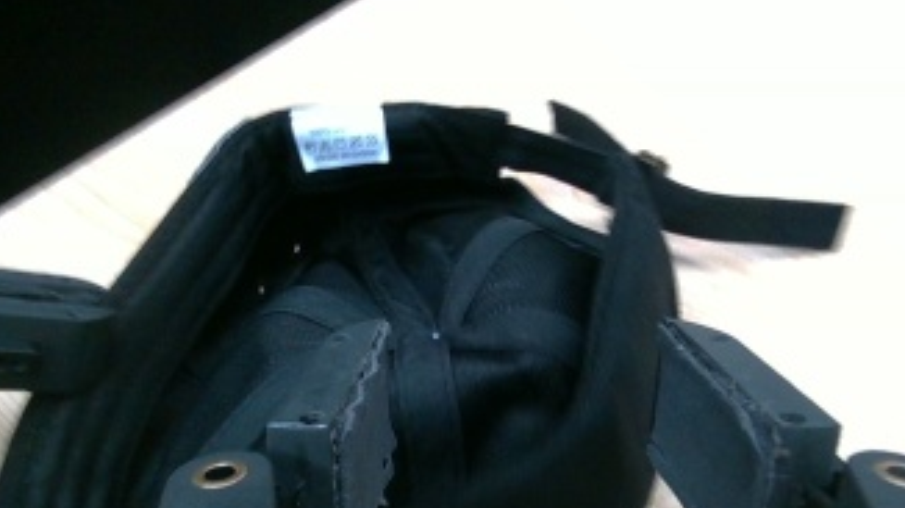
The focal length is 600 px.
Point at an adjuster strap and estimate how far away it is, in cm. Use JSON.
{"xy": [720, 204], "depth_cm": 21.2}
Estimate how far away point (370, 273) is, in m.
0.20
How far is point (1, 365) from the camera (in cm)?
14.8
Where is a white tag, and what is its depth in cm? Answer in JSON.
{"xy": [340, 134], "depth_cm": 20.1}
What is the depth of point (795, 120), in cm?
26.2
